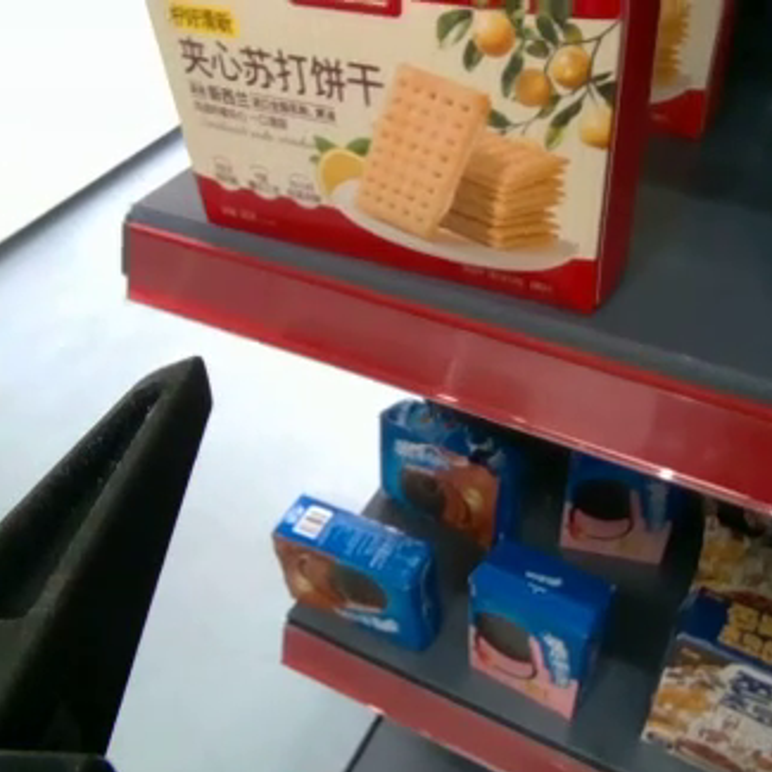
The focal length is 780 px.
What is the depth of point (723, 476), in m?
0.310
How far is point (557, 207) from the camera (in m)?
0.305
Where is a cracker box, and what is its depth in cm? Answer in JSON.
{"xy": [414, 129], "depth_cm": 30.6}
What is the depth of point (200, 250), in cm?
38.7
